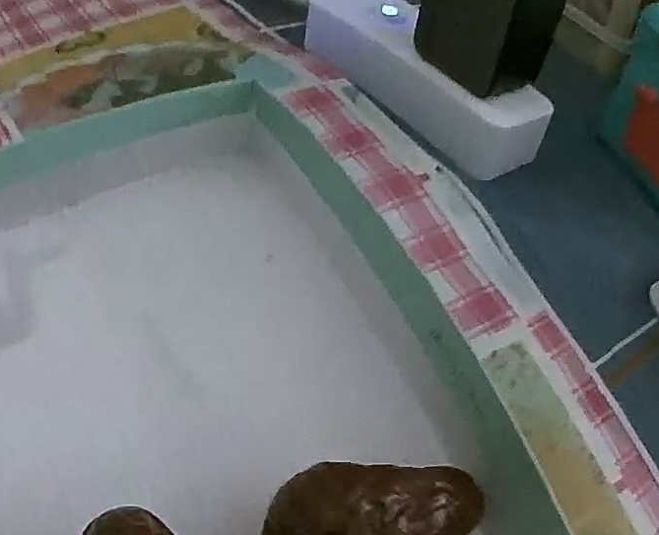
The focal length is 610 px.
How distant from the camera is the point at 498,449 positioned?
0.454ft

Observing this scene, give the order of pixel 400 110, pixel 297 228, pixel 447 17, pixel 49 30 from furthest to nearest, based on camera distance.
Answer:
pixel 49 30 → pixel 400 110 → pixel 447 17 → pixel 297 228

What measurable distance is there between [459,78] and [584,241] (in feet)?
0.256

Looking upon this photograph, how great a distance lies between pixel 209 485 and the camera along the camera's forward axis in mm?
139

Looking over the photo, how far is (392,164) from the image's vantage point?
227 mm

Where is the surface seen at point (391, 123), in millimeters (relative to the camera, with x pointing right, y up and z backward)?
(27, 59, -243)

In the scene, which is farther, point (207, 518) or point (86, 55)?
point (86, 55)

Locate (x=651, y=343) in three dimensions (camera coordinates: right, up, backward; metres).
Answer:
(0.123, -0.018, -0.206)

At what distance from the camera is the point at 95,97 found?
23.4 centimetres

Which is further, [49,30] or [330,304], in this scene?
[49,30]

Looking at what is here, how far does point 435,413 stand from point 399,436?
0.012m

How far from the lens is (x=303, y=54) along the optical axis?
276 millimetres

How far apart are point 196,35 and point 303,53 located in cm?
5.6

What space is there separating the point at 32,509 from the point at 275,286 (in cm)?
9.3

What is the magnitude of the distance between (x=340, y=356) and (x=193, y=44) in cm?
18.7

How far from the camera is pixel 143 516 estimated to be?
104 millimetres

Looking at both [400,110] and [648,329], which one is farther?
[400,110]

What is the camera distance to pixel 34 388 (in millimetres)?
147

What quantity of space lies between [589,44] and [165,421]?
37.6 centimetres

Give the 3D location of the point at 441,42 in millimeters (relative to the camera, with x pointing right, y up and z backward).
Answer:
(49, 92, -231)

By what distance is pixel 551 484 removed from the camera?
16.2 cm

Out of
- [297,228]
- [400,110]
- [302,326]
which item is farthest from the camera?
[400,110]

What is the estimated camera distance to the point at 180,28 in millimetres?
293
